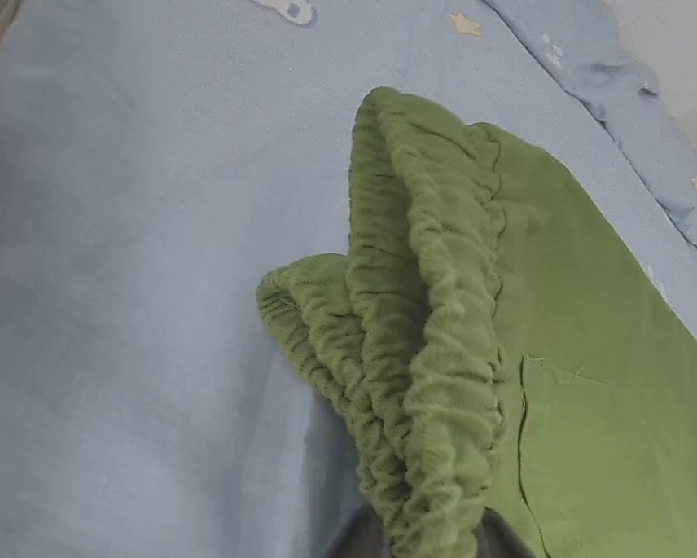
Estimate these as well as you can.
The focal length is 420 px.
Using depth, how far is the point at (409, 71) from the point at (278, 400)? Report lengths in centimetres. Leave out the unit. 18
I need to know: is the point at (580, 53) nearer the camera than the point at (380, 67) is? No.
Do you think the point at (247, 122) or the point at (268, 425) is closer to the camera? point at (268, 425)
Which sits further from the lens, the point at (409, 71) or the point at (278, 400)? point at (409, 71)
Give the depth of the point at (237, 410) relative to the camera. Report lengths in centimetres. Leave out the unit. 10
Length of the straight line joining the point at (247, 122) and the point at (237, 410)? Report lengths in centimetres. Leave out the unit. 9
